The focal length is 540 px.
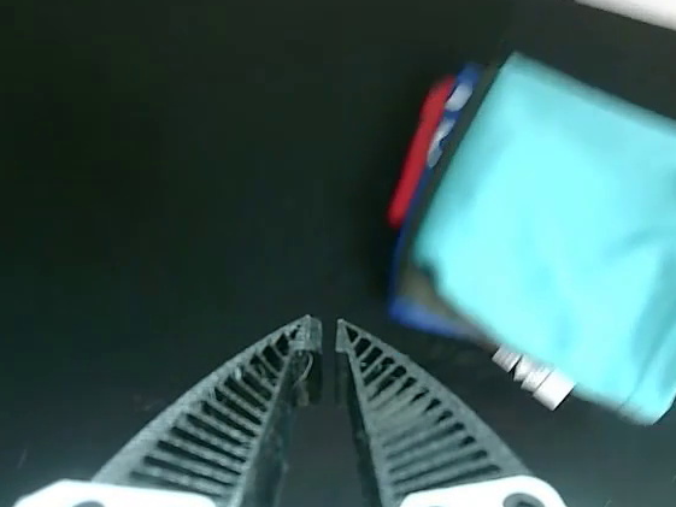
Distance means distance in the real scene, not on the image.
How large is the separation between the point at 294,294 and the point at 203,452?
0.845 ft

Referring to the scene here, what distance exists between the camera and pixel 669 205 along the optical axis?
0.912 feet

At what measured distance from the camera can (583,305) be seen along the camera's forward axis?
0.922ft

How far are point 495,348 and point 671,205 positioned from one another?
134 millimetres

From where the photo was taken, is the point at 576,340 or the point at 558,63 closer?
the point at 576,340

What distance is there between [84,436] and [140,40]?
0.261m

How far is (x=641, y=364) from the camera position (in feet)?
0.910

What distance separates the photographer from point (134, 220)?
0.352 meters

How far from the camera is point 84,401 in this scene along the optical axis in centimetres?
32.1

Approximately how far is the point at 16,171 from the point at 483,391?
1.071ft

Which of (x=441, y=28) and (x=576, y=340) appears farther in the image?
(x=441, y=28)

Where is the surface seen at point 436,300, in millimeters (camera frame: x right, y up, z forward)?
(53, -25, 290)

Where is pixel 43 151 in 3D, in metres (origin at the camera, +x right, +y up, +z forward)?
(-0.188, 0.065, 0.358)

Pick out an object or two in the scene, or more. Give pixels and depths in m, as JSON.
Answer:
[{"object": "teal shirt", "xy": [565, 239], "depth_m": 0.286}]

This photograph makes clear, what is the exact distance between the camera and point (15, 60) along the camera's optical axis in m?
0.372

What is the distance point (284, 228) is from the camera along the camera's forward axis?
36.0 cm

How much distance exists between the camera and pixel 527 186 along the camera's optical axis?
0.290 meters
